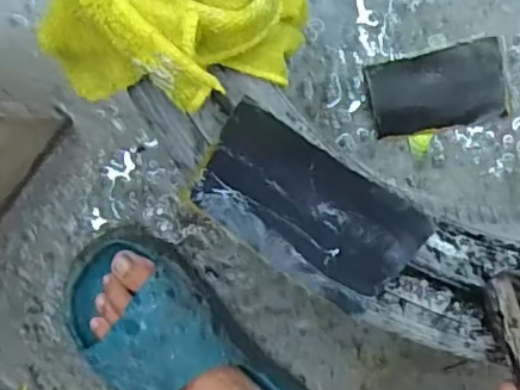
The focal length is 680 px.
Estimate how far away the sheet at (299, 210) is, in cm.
34.3
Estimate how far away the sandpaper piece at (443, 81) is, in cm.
57.1
